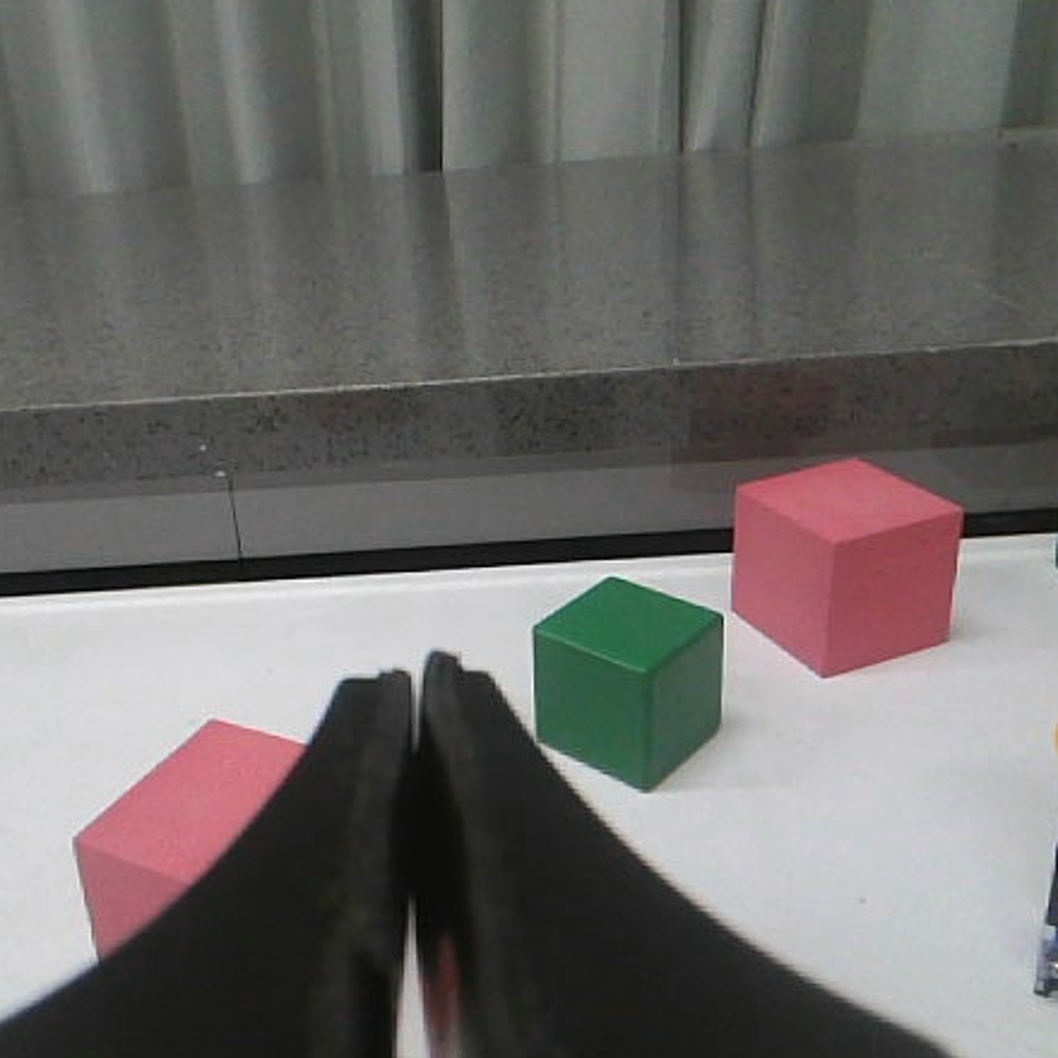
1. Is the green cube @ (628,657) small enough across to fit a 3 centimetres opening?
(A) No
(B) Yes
A
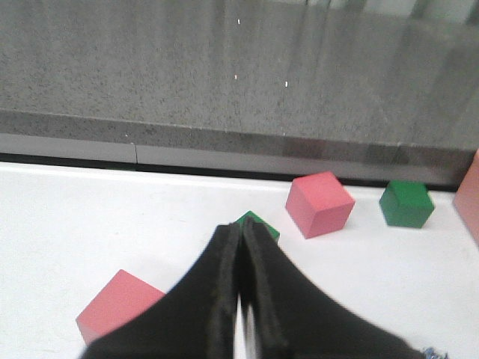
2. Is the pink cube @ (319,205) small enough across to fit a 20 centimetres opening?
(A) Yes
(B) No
A
